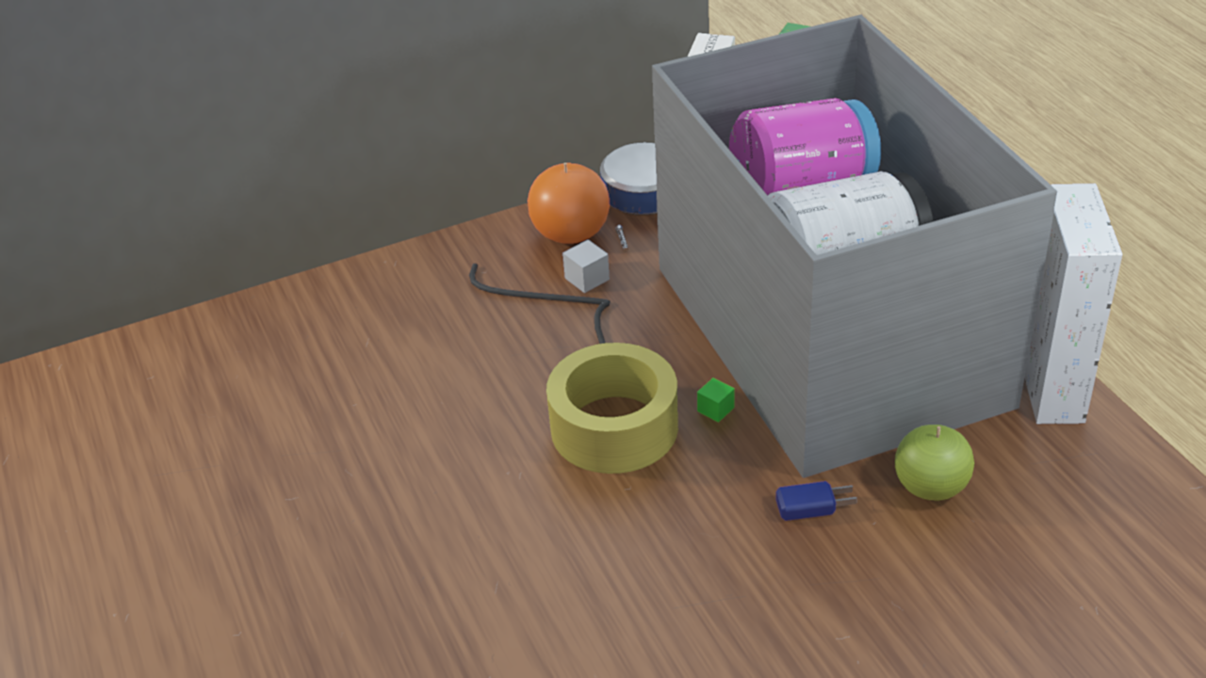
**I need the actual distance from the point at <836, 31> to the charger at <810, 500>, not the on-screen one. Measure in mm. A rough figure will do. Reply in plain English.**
As the crow flies, the point at <836, 31> to the charger at <810, 500> is 428 mm.

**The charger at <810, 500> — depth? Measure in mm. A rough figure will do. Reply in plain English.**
The charger at <810, 500> lies at roughly 1144 mm from the camera.

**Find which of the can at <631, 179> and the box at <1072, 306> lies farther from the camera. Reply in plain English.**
Depth comparison of the can at <631, 179> and the box at <1072, 306>: the farther is the can.

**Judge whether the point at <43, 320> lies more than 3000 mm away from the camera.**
No

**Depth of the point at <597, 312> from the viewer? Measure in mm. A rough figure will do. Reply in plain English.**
The point at <597, 312> appears at a camera distance of 1348 mm.

